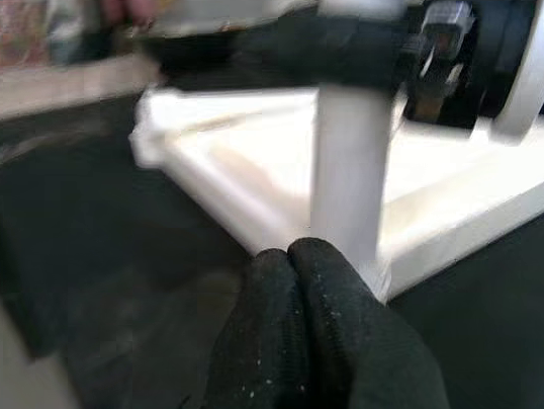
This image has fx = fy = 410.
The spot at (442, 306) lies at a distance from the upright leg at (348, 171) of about 12 cm.
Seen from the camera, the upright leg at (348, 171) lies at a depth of 17 cm.
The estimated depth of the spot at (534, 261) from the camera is 27 cm.
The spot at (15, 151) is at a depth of 45 cm.
